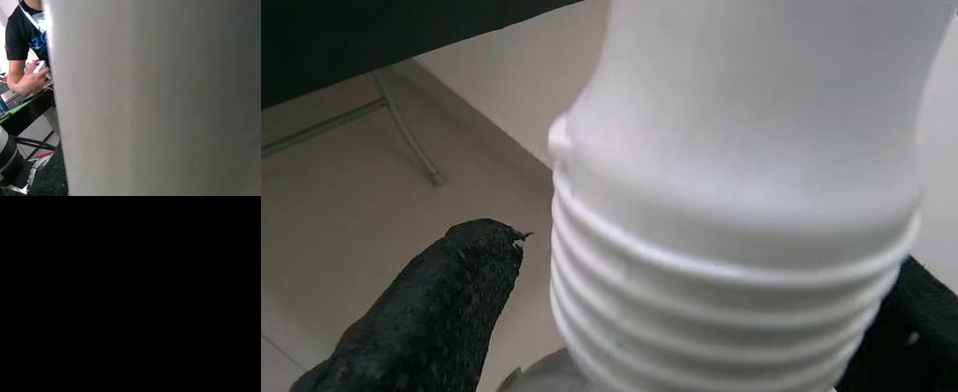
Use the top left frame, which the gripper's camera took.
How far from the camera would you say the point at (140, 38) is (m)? 0.04 m
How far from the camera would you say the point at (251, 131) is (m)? 0.04 m
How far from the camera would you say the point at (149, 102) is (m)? 0.04 m
